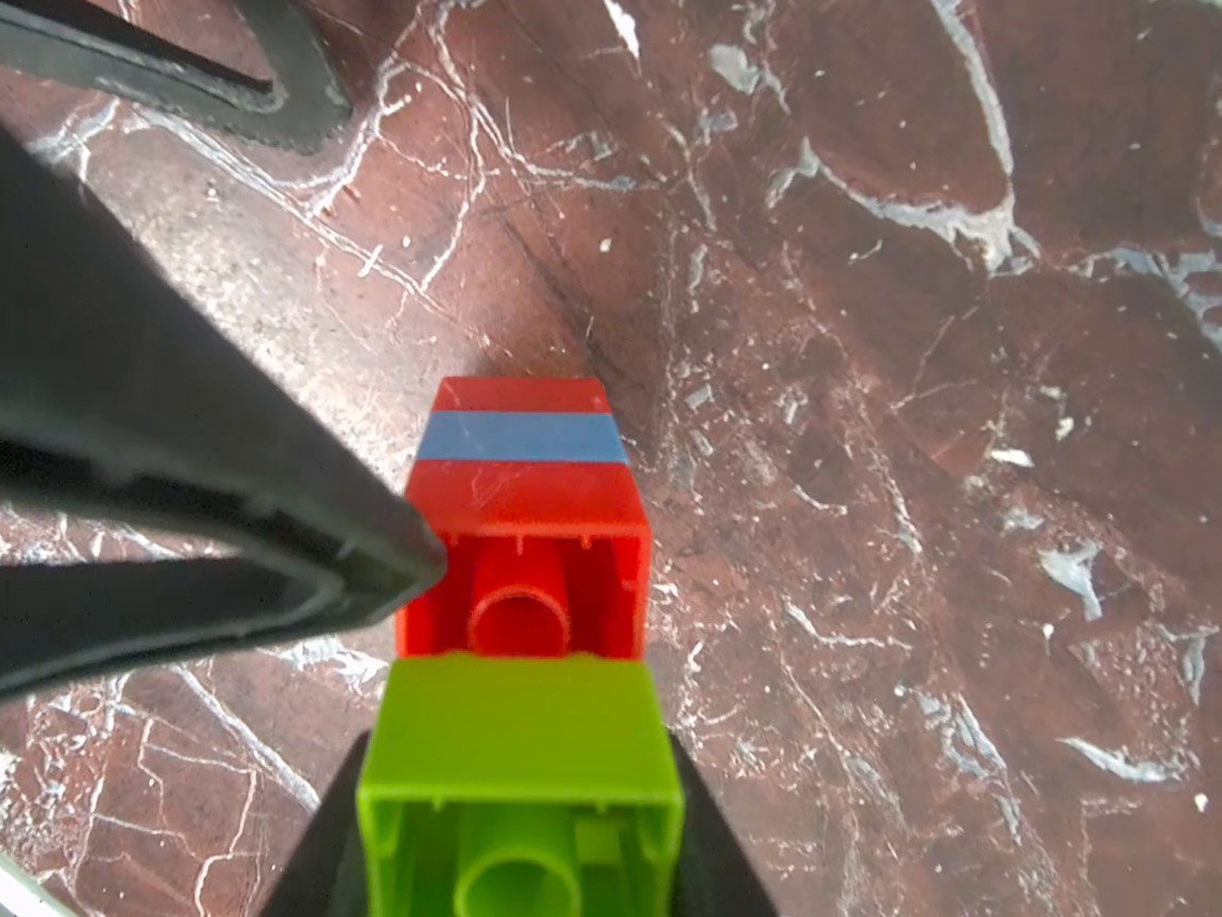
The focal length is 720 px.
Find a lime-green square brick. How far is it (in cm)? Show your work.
Position in the image: (519, 784)
Endpoints: (361, 831), (680, 831)
Size in pixels = 680 − 361 = 319 px
Actual size ≈ 3.1 cm
Depth = focal length × actual size ÷ size in pixels = 720 × 3.1 ÷ 319 = 7.0 cm
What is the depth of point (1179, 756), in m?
0.209
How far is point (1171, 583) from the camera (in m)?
0.196
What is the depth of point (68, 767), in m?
0.224
